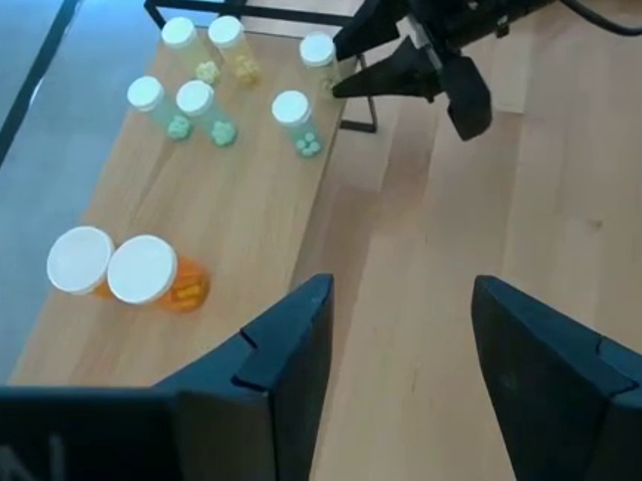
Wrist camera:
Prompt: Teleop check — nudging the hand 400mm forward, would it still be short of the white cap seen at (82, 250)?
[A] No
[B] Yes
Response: [A] No

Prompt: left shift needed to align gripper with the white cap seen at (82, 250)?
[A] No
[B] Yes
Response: [B] Yes

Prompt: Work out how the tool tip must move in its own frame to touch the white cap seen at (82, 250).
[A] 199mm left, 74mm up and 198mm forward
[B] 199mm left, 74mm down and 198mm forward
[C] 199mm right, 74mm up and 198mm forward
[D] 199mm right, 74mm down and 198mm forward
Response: [B] 199mm left, 74mm down and 198mm forward

